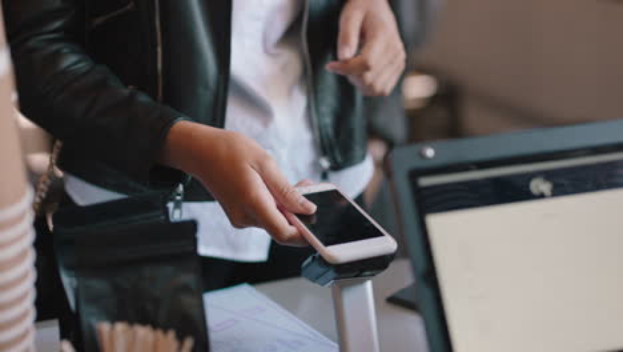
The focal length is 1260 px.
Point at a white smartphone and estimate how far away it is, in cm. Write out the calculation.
Position in the image: (341, 227)
Edges: (298, 190), (389, 254)
Apparent size = √((389 − 298)² + (254 − 190)²) = 111 px
Actual size ≈ 11.2 cm
Distance from the camera = focal length × actual size / apparent size = 1260 × 11.2 / 111 = 127.1 cm
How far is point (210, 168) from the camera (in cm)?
141.2
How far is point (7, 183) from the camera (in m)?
1.089
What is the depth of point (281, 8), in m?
1.699
